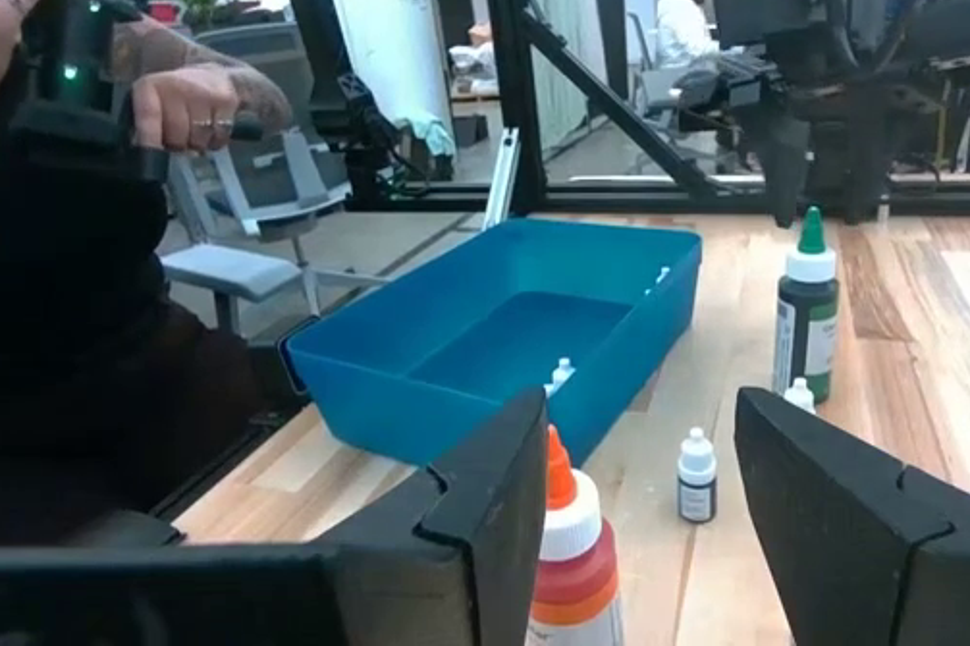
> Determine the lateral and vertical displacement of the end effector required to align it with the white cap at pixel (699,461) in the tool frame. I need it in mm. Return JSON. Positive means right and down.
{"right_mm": 46, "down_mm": 120}
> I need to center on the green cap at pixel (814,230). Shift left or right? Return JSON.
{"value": "right"}
